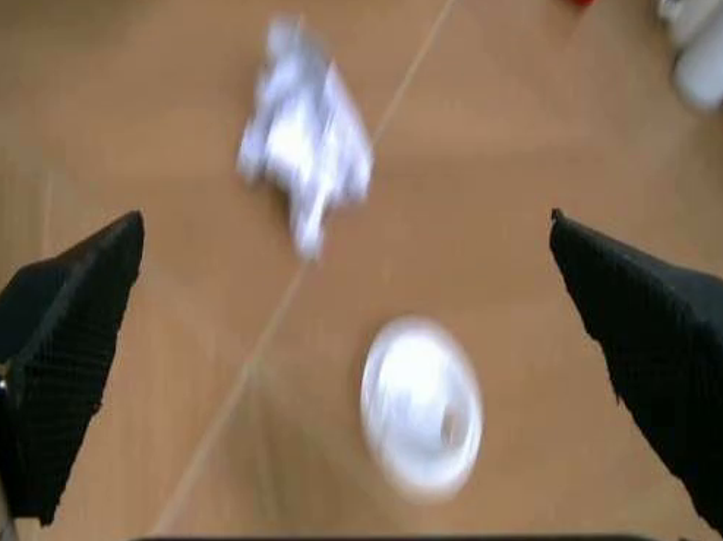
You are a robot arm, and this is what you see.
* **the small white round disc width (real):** 10.1 centimetres
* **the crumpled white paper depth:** 37.5 centimetres
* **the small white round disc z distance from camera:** 37.3 centimetres
